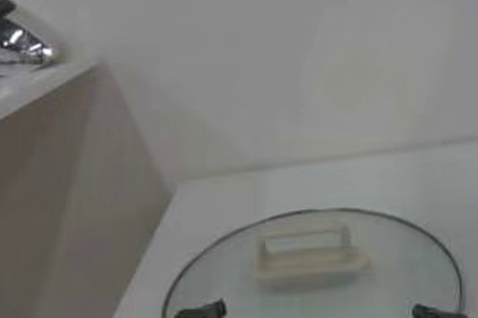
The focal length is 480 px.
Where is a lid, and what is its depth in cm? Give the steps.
Pixel: (318, 274)
Endpoints: (175, 283), (461, 283)
Size in the image = 461 - 175 = 286 px
Real size ~ 28.3 cm
Distance = focal length * real size / size in the image = 480 * 28.3 / 286 = 47.5 cm
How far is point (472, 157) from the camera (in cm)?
65.8
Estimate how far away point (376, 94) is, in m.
0.68
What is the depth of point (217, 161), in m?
0.73
